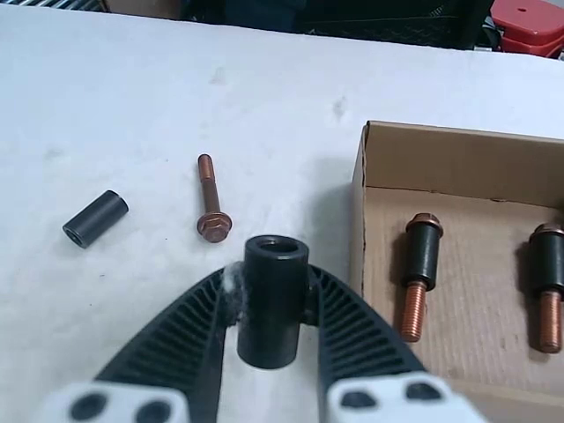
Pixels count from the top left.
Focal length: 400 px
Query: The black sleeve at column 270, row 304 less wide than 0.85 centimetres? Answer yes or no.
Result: No
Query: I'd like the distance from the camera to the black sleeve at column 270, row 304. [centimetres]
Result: The depth is 11.9 centimetres.
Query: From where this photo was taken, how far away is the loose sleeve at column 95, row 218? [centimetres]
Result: 23.5 centimetres, roughly.
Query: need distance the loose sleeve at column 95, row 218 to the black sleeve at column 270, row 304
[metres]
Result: 0.160 metres or so.
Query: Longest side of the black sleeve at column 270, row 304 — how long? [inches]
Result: Maybe 1.6 inches.
